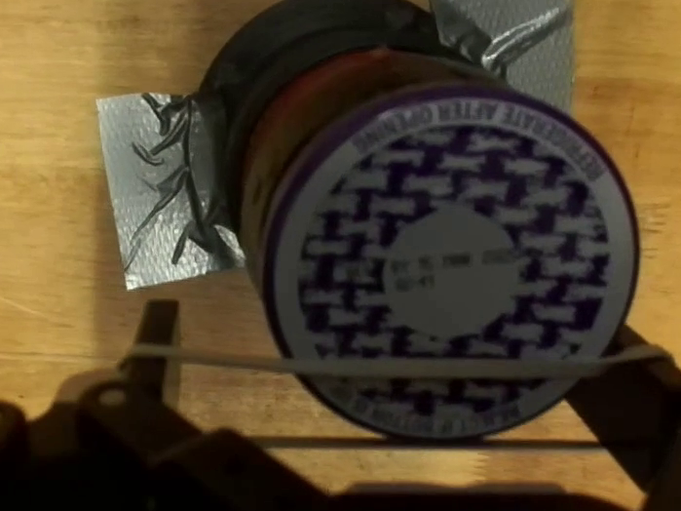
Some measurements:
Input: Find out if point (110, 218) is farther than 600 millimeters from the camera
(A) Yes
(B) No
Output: B
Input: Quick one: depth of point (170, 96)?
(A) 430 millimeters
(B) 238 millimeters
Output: B
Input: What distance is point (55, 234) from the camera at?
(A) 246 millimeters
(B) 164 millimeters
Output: A
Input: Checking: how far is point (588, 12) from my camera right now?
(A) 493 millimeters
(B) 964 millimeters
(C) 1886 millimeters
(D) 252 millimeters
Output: D
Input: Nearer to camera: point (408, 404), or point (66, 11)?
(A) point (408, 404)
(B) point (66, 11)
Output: A
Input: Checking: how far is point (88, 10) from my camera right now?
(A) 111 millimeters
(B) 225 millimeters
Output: B
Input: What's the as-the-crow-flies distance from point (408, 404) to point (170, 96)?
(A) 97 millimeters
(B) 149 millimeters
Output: B
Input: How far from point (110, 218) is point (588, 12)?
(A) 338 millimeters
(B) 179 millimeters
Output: B
